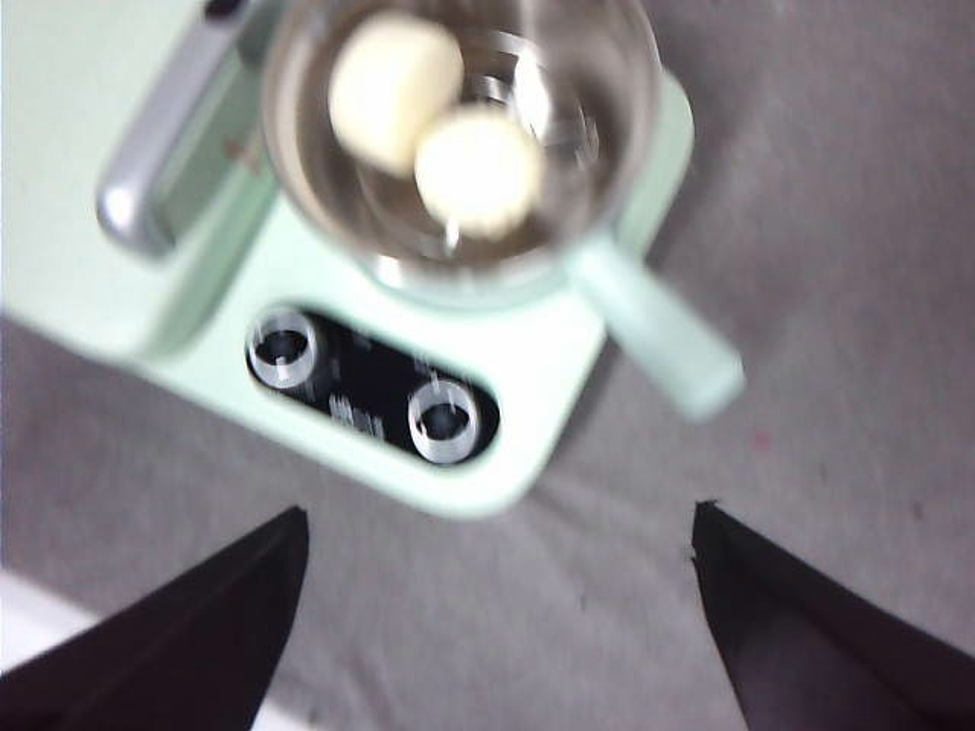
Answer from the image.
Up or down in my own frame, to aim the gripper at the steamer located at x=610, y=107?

up

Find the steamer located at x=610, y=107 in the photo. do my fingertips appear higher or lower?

lower

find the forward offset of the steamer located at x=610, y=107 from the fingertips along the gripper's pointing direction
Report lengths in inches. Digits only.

7.9

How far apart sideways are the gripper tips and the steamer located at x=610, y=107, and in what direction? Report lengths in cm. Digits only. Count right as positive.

+4.5

